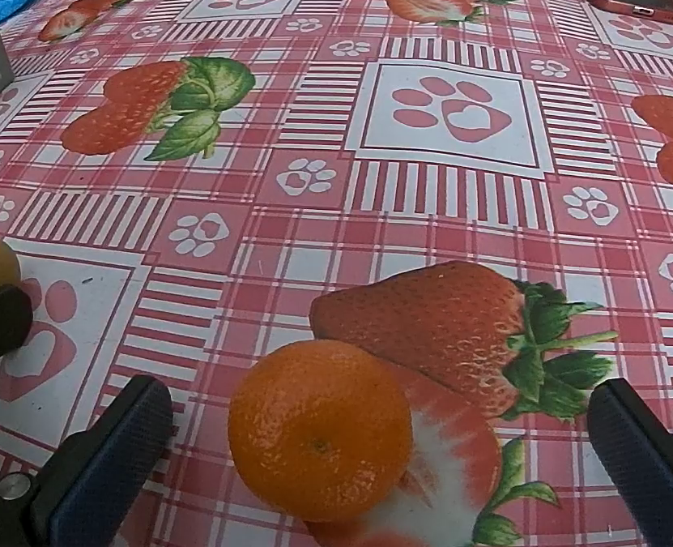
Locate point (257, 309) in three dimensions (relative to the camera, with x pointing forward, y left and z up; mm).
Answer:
(135, 22, -10)

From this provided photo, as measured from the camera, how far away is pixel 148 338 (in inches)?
5.16

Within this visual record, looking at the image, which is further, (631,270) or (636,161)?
(636,161)

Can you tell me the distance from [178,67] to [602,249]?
0.205 meters

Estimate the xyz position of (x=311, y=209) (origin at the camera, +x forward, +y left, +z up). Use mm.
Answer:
(157, 8, 20)

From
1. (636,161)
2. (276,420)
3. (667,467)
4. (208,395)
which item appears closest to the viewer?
(667,467)

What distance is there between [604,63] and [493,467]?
21.2 cm

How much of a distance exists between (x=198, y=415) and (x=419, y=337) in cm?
5.9

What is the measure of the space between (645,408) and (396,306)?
69 millimetres

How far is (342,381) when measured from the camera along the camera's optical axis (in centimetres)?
9.2

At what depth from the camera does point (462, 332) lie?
12.6 centimetres

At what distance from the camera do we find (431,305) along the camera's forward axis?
132 mm

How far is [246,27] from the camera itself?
246 mm

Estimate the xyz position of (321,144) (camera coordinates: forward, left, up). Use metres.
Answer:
(0.176, 0.006, 0.046)

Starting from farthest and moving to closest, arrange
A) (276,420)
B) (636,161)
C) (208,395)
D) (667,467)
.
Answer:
(636,161) → (208,395) → (276,420) → (667,467)

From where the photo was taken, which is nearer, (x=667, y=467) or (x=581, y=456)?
(x=667, y=467)

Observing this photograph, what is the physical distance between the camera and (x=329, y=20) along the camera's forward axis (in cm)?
24.4

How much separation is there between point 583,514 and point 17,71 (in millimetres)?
353

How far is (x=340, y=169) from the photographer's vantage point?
167 millimetres

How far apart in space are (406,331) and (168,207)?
0.090 m

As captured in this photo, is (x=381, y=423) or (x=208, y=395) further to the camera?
(x=208, y=395)

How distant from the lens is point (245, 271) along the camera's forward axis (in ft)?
0.470

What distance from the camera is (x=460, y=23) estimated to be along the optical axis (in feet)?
0.774
